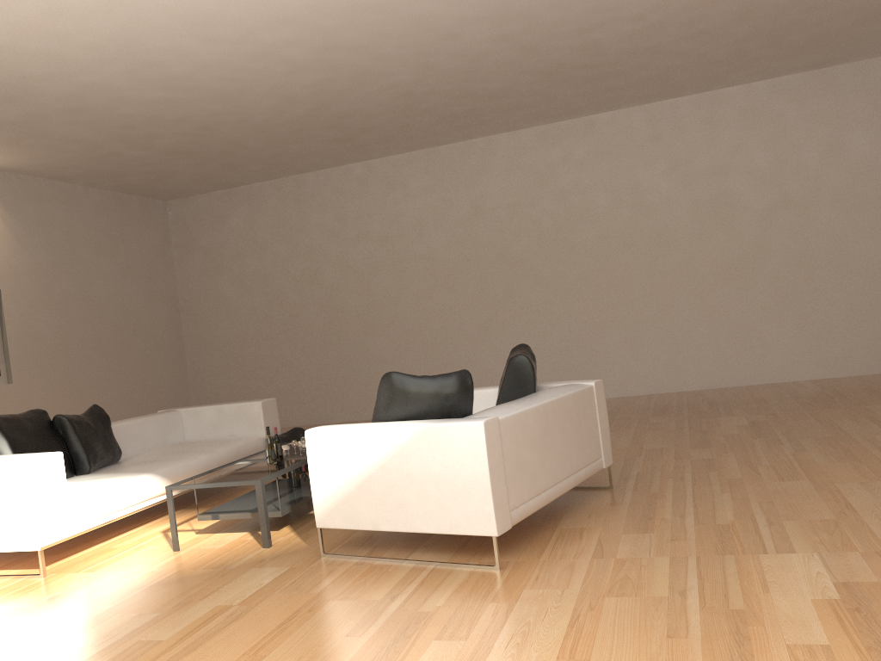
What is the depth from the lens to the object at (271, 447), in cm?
536.1
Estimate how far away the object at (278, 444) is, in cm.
547.0
